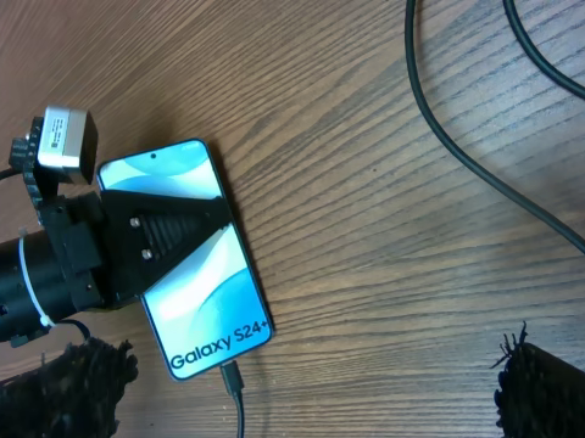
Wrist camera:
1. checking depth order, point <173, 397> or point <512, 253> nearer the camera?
Point <512, 253>
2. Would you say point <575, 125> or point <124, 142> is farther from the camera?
Point <124, 142>
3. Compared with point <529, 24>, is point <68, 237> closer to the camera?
No
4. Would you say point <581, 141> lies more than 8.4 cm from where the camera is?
Yes
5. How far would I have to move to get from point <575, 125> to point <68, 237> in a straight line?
27.0 cm
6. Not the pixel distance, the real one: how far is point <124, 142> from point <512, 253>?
32.4 cm
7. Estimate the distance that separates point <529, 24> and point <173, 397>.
39.5 cm
